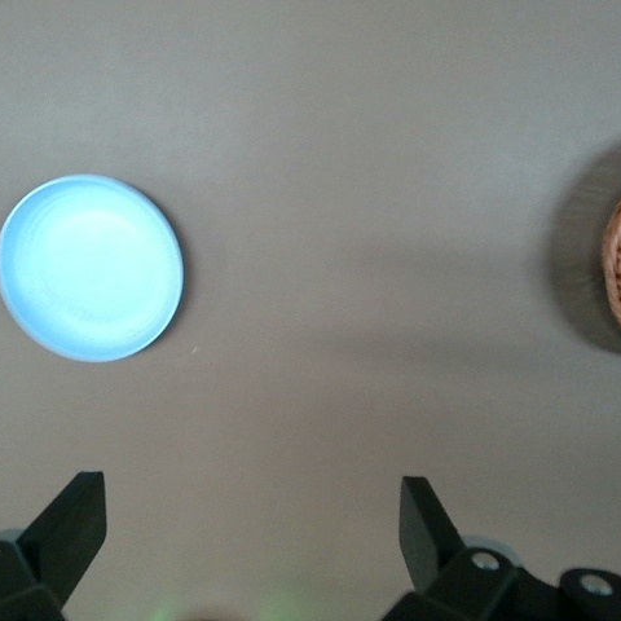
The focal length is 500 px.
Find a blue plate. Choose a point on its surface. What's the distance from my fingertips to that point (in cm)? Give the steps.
Where the fingertips would meet: at (253, 505), depth ≈ 16.4 cm
Blue plate: at (89, 261), depth ≈ 55.3 cm
Ahead = object depth − fingertip depth = 55.3 − 16.4 = 38.9 cm
Right of the fingertips ≈ -20.5 cm
Down from the fingertips ≈ -12.2 cm
Straight-line distance = √(ahead² + right² + down²) = √(38.9² + (-20.5)² + (-12.2)²) = 45.6 cm
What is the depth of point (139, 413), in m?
0.603
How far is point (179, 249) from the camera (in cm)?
52.9
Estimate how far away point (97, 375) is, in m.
0.592
